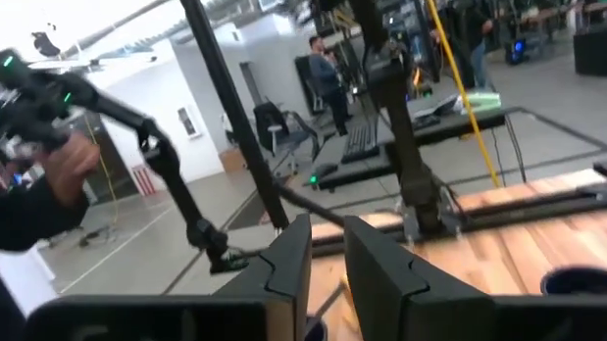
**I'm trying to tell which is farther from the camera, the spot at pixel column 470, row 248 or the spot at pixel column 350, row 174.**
the spot at pixel column 350, row 174

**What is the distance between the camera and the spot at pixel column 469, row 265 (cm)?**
63.8 cm

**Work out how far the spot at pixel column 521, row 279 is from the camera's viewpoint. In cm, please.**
56.1 cm

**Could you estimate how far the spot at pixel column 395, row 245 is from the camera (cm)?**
8.0 cm

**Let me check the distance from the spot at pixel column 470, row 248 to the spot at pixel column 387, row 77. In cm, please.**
40.7 cm

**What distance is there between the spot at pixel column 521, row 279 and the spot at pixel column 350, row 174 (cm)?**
68.7 cm

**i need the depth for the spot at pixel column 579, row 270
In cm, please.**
44.1 cm

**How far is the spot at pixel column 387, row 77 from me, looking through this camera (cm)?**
62.9 cm

